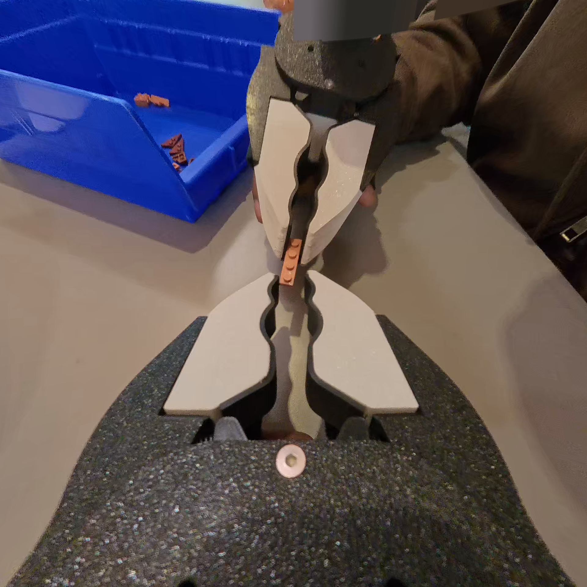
<question>Camera distance of the point at (509, 442) (centimeters)? Number only.</question>
<answer>14.4</answer>
<question>So how far is the point at (506, 306) from the point at (231, 241) (centimeters)? Number only.</question>
<answer>23.0</answer>
<question>Is the distance from the camera to the point at (225, 291) greater than the distance to the point at (496, 220)? Return a boolean.</question>
<answer>false</answer>
